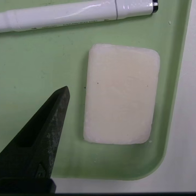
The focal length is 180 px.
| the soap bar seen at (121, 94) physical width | 0.059 m |
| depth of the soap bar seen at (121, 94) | 0.147 m |
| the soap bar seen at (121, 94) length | 0.084 m |
